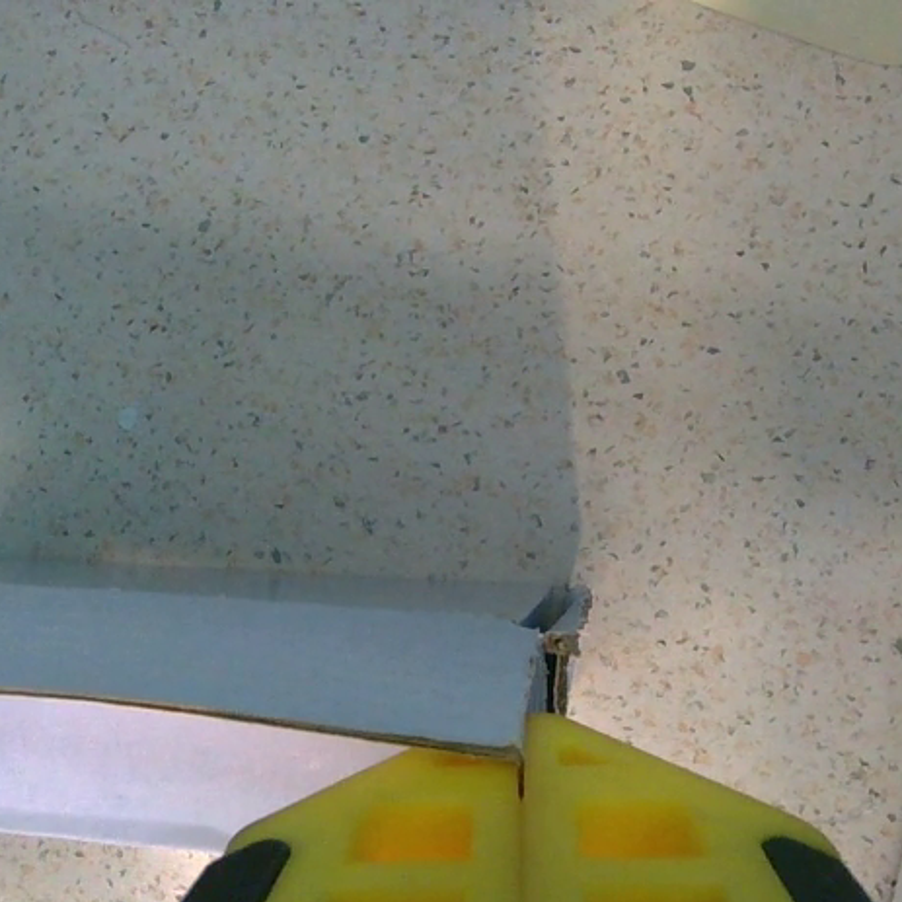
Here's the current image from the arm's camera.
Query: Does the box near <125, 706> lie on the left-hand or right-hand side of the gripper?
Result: My answer: left.
